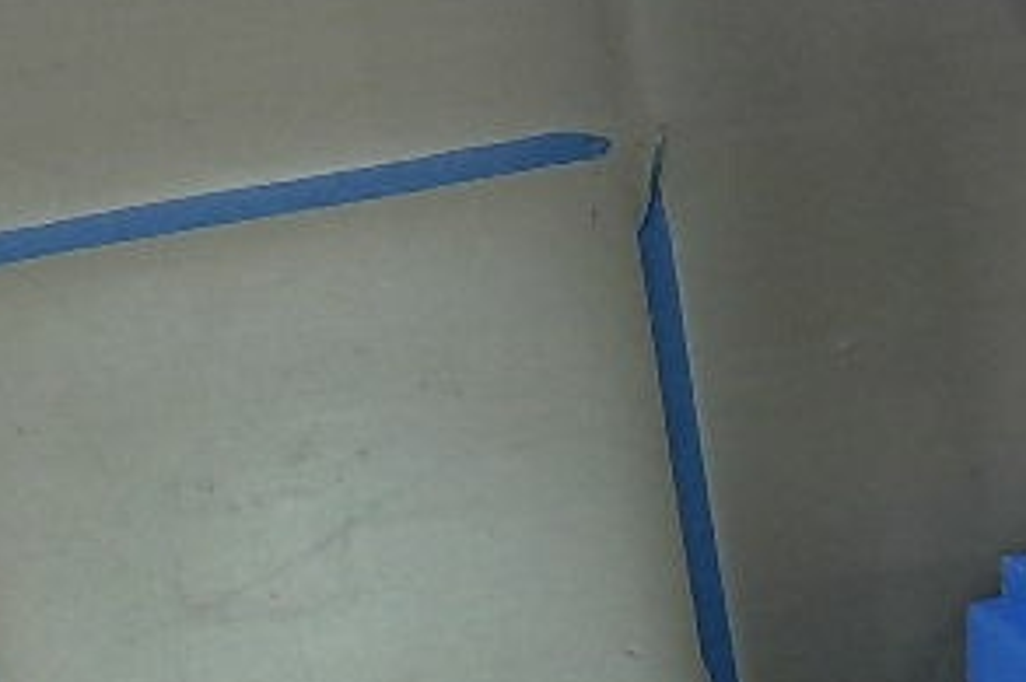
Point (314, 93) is 0 mm above the table.
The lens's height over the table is 508 mm.
